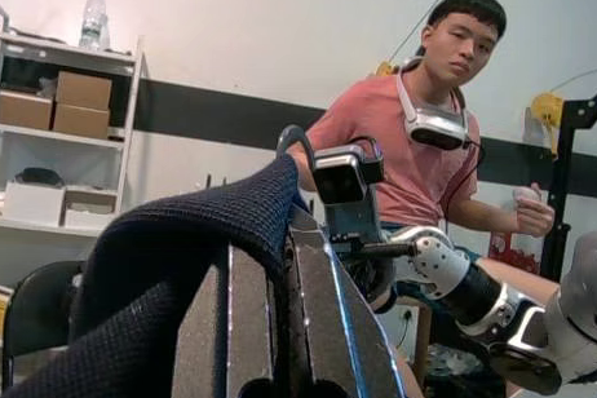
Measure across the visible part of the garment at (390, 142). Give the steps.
Physical span ≈ 33.6 cm
Opposite edges: (344, 93), (447, 202)
Span in pixels = √((447 − 344)² + (202 − 93)²) = 150 px
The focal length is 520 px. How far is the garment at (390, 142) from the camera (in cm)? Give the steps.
Depth = focal length × physical span / span in pixels = 520 × 33.6 / 150 = 116.5 cm
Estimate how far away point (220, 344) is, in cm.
7.0
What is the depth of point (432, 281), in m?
0.465
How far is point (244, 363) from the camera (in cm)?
6.7
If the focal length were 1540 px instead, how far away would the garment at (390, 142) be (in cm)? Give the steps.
Depth = focal length × physical span / span in pixels = 1540 × 33.6 / 150 = 345.0 cm
